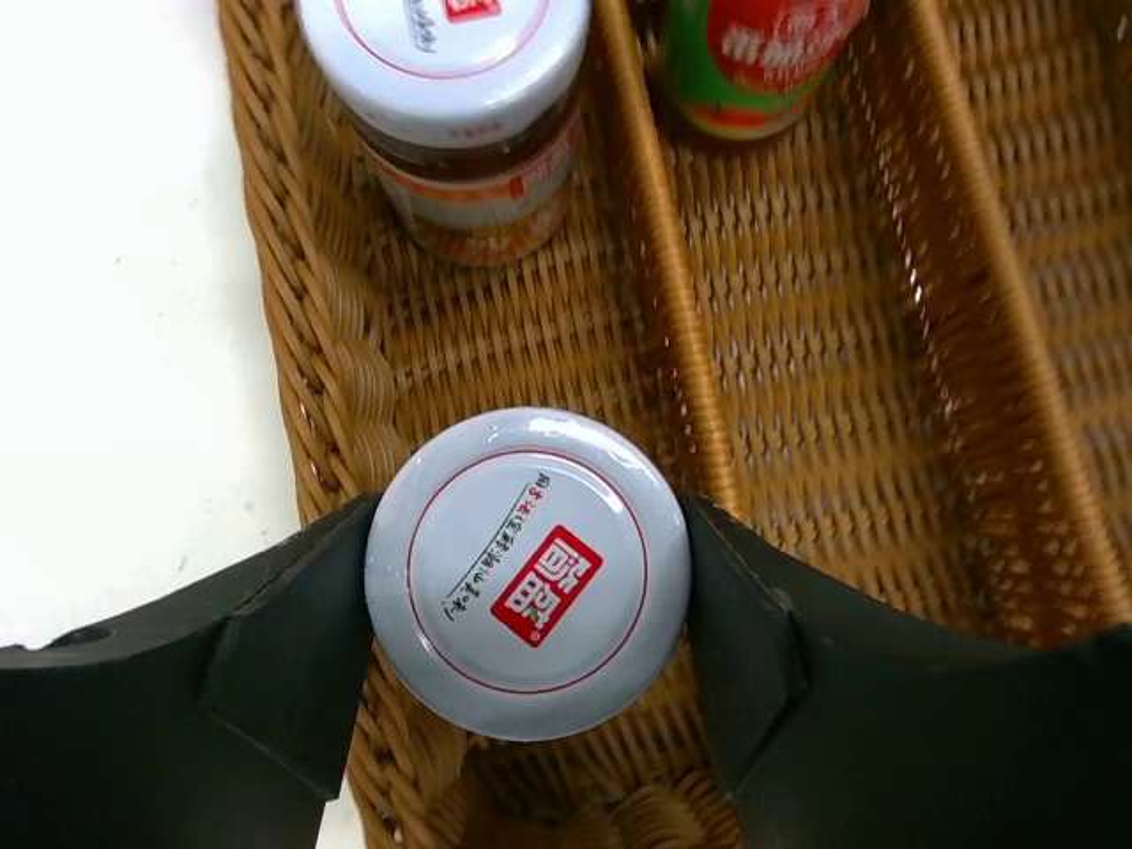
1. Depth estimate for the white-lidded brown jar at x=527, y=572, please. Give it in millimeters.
approximately 122 millimeters
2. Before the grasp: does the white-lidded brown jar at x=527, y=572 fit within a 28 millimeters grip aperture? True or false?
false
